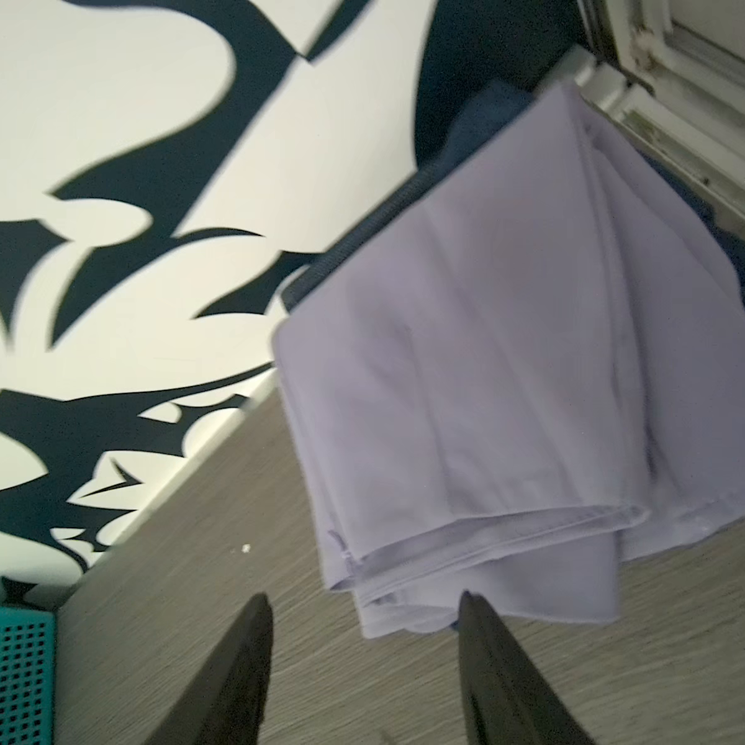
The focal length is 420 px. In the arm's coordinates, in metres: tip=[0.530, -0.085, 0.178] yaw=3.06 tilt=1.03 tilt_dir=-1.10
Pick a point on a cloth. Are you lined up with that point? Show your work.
Cloth: at (545, 407)
Spot straight below the gripper: (531, 580)
Error right in the image ≈ 0.018 m
Error up in the image ≈ 0.062 m
Image right, in the arm's axes = (cos(yaw), sin(yaw)) = (cos(3.06), sin(3.06)) = (-0.997, 0.082)
Image up, in the arm's axes = (-sin(yaw), cos(yaw)) = (-0.082, -0.997)
Move = error right × image right + error up × image up = 0.018 × (-0.997, 0.082) + 0.062 × (-0.082, -0.997) = (-0.023, -0.060) m
Goal = tip + move = (0.530, -0.085) + (-0.023, -0.060) = (0.507, -0.145) m
Distance to move = √((-0.023)² + (-0.060)²) = 0.064 m
Lined up (within 0.02 m)? 0.064 ≥ 0.02, so no
